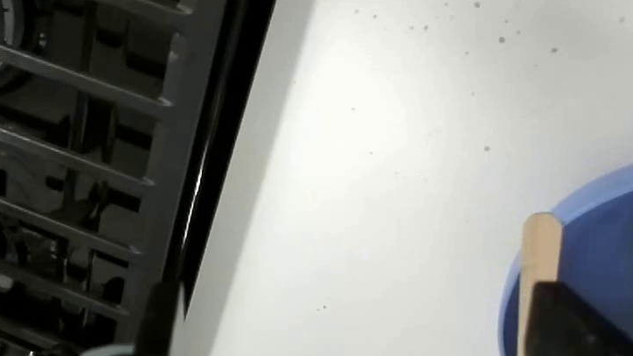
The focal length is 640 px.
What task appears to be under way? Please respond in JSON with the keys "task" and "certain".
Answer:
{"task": "handling a wooden stick-like object at a blue round container", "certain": false}
From the camera, how far is the spot at x=471, y=197?
Answer:
I'd say 386 mm.
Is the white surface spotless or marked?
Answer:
Marked with small dark specks
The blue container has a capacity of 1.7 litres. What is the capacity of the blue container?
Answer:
The blue container has a capacity of 1.7 litres.
How far from the camera would you say the counter located at x=391, y=128 is?
Answer:
Somewhere near 378 mm.
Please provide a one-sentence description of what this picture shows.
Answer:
The picture shows a white, speckled surface beside a dark slatted metal grate, with a blue round container and a light wooden stick-like object at the lower right.
